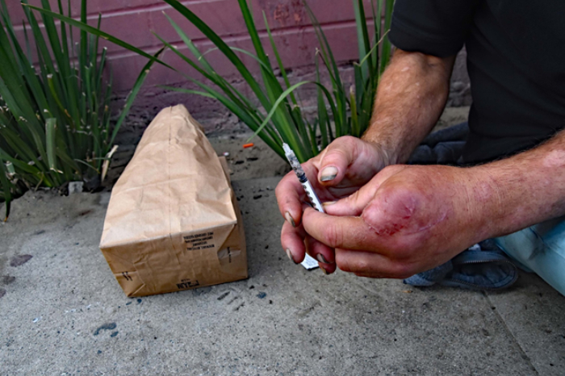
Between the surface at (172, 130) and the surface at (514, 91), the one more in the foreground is the surface at (514, 91).
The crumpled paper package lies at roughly 58.4 centimetres from the camera.
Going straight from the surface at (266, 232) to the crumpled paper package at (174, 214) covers 16.4 centimetres.
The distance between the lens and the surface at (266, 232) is 71.6 centimetres.
